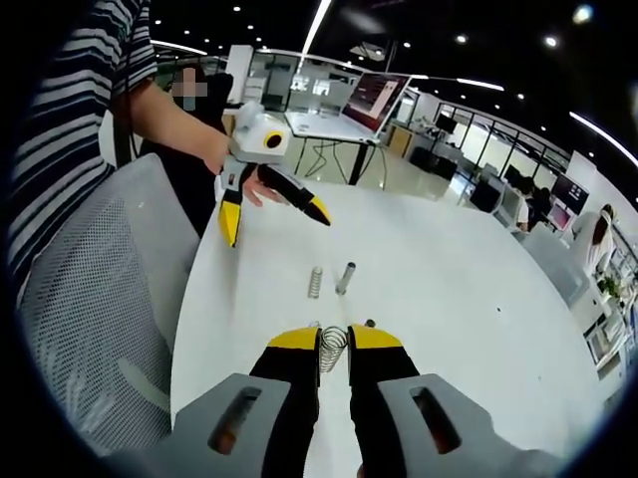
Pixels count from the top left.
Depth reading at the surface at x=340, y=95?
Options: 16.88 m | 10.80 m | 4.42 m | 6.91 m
4.42 m
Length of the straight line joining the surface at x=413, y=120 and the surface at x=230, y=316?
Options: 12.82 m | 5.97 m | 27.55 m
5.97 m
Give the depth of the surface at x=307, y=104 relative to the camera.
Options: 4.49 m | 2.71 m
4.49 m
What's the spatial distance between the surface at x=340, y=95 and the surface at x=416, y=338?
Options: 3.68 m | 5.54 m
5.54 m
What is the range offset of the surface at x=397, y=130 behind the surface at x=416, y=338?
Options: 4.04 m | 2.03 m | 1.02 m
4.04 m
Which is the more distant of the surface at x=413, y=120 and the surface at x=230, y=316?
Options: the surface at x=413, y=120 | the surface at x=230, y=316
the surface at x=413, y=120
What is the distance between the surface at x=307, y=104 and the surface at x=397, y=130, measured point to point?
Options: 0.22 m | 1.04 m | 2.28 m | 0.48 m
2.28 m
